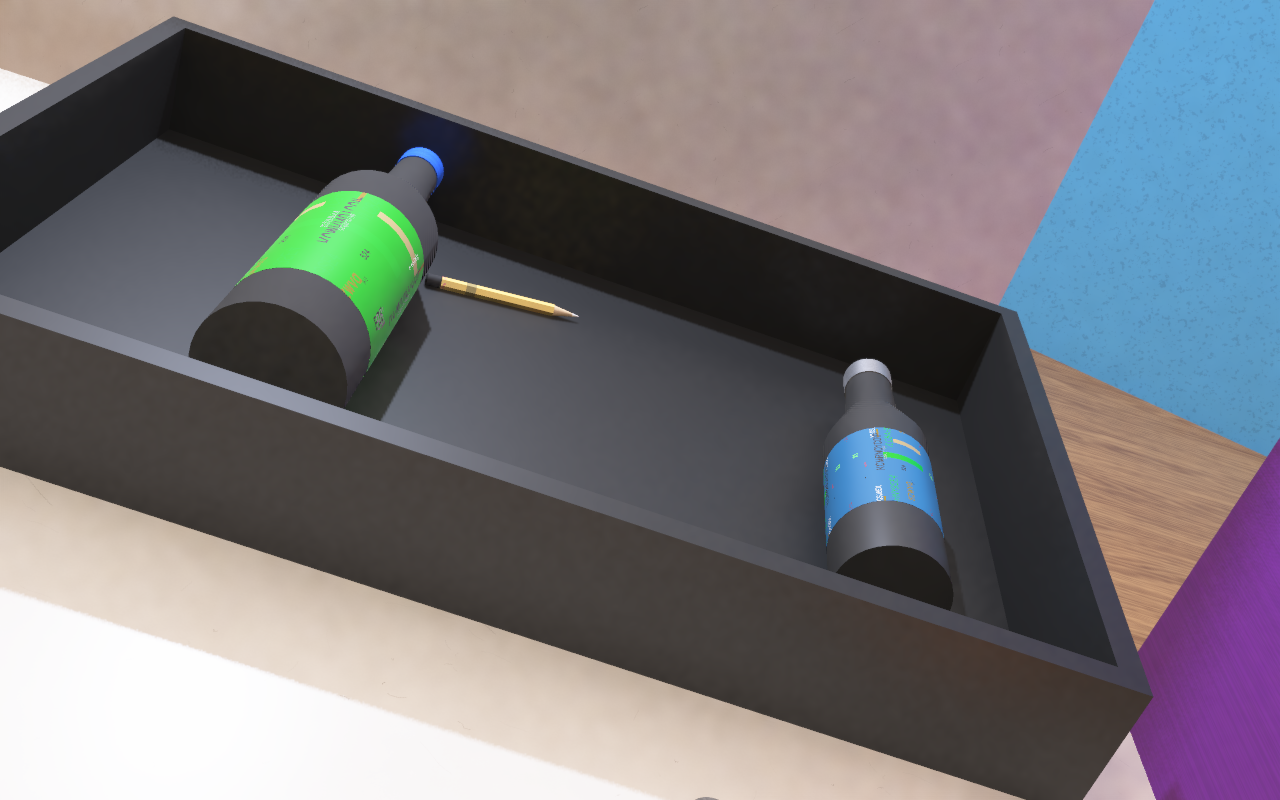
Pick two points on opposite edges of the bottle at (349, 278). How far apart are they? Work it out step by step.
Physical size ≈ 7.1 cm
Edges: (281, 236), (402, 310)
Size in the image = √((402 - 281)² + (310 - 236)²) = 142 px
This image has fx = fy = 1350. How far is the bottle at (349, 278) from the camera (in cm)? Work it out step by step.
Distance from the camera = focal length · physical size / size in the image = 1350 · 7.1 / 142 = 67.5 cm
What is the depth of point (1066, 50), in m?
1.00
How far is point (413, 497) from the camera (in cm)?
57.0
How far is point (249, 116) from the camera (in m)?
0.91
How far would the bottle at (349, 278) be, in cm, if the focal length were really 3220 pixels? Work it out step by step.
Distance from the camera = focal length · physical size / size in the image = 3220 · 7.1 / 142 = 161.0 cm
